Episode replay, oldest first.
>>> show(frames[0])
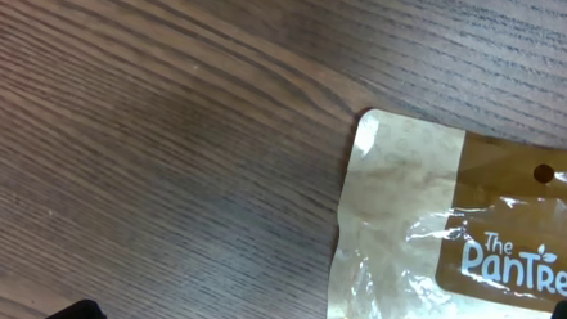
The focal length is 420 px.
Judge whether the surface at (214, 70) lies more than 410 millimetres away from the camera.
no
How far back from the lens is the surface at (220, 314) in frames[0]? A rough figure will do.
~212 millimetres
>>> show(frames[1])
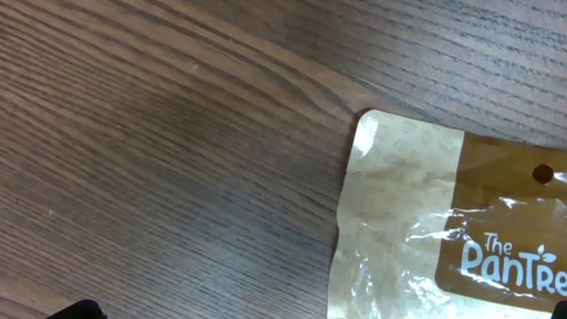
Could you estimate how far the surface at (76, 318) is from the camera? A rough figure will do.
~86 millimetres
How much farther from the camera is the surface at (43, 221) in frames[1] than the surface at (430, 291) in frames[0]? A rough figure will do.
55 millimetres
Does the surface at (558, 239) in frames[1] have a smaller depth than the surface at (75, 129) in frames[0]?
yes
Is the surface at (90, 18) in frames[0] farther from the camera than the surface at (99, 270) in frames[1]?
no
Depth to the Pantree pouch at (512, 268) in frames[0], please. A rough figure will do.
~156 millimetres
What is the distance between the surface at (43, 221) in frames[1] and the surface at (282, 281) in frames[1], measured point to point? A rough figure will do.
~123 millimetres
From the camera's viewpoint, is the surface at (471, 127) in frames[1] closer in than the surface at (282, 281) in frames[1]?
yes
